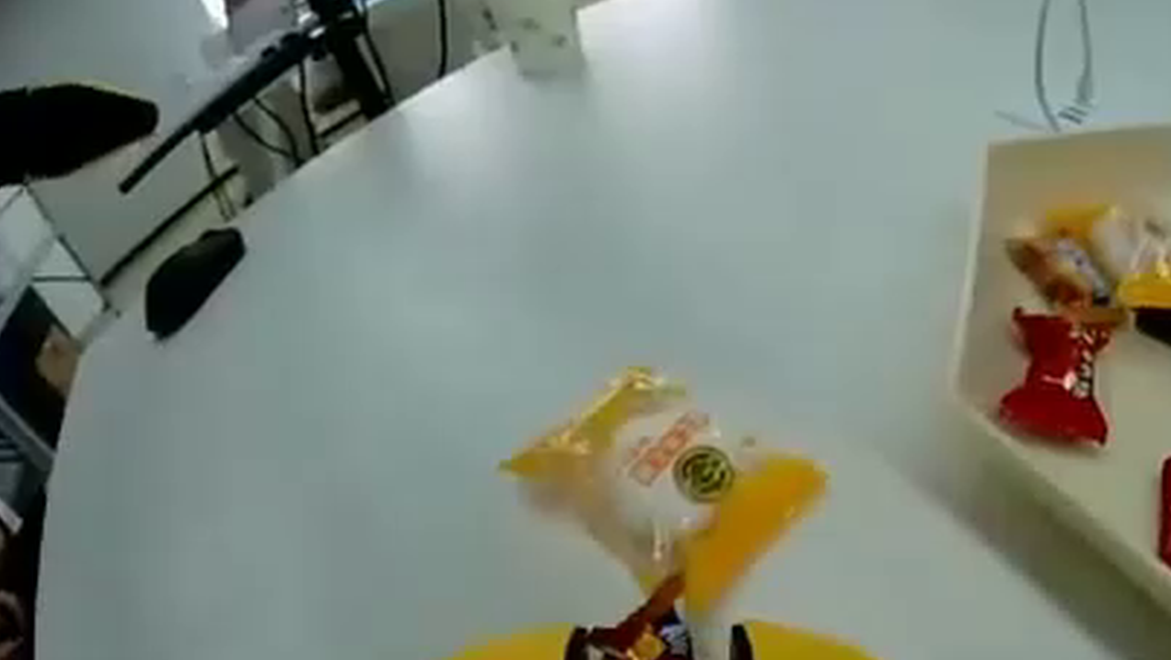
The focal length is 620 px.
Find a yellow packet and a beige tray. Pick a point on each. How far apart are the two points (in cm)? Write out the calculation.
Yellow packet: pixel (687, 495), depth ≈ 14.0 cm
Beige tray: pixel (1041, 172), depth ≈ 18.0 cm
Offset in the image plane ≈ 15.9 cm
Depth offset = 18.0 − 14.0 = 4.0 cm
Straight-line distance = √(offset in the image plane² + depth offset²) = √(15.9² + 4.0²) = 16.4 cm
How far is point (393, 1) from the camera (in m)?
1.585
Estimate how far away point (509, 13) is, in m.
0.397
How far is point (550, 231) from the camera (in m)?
0.266
